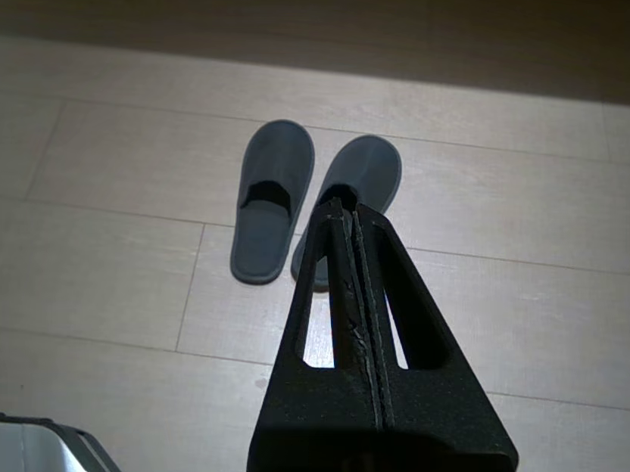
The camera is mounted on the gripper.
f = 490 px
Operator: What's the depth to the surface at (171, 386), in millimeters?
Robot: 654 mm.
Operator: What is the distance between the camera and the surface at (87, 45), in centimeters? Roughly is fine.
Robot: 87 cm.
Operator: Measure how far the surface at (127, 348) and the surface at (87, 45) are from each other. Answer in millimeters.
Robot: 559 mm.
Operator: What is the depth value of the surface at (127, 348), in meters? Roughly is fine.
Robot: 0.67 m.
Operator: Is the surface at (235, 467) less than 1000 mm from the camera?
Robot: Yes.
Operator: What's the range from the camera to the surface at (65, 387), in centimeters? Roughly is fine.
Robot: 65 cm.
